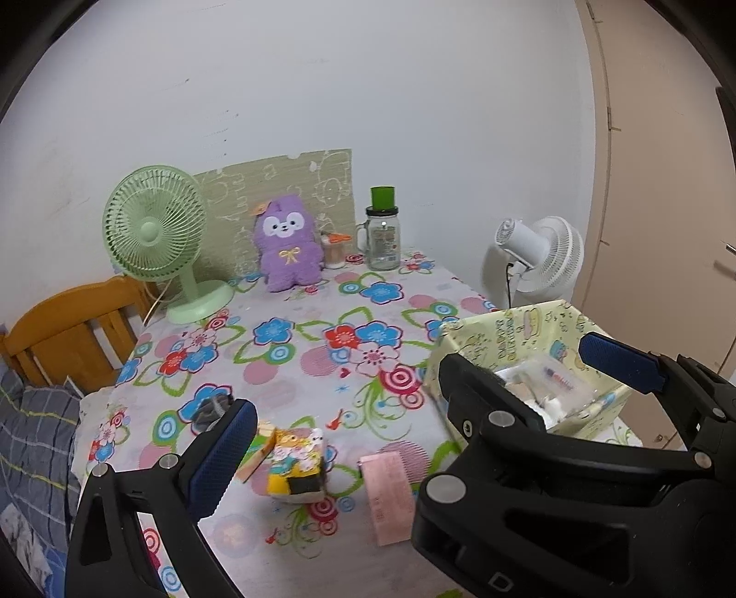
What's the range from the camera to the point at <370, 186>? approx. 0.679 m
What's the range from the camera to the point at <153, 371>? approx. 0.380 m
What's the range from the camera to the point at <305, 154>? approx. 0.587 m
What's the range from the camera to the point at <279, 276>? approx. 0.576 m
